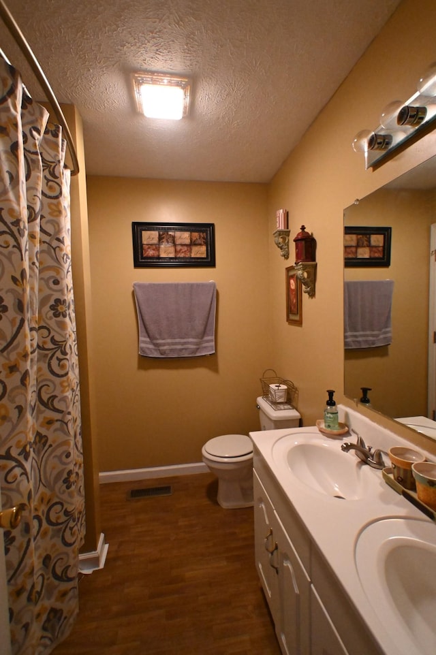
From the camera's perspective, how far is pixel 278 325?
2273mm

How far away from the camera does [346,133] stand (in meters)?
1.29

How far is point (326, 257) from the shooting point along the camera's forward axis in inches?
59.4

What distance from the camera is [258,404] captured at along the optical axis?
2.14 metres

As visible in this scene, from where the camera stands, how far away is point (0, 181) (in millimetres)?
895

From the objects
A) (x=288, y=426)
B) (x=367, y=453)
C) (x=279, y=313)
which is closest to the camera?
(x=367, y=453)

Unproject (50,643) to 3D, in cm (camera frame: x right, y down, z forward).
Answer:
(-71, 134, 117)

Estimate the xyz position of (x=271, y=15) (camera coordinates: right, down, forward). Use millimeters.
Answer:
(196, -1146, 1014)

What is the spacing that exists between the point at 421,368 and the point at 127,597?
1.72m

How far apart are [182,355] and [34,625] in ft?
5.25

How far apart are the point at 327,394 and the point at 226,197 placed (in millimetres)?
1770

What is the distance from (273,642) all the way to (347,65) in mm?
2518

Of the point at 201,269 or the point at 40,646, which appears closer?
the point at 40,646

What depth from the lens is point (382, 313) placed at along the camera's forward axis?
1.14m

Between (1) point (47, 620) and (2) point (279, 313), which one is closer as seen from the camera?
(1) point (47, 620)

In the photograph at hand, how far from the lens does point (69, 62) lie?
3.90ft

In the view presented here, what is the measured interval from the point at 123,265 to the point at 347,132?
1.72 meters

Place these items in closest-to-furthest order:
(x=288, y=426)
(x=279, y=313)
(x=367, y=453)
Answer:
1. (x=367, y=453)
2. (x=288, y=426)
3. (x=279, y=313)

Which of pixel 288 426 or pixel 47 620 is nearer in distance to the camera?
pixel 47 620

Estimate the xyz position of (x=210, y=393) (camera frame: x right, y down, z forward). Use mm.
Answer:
(-68, 575, 2414)

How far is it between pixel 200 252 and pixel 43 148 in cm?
129

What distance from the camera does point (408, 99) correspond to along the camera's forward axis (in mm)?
921

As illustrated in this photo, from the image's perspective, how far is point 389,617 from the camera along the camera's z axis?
1.74 feet
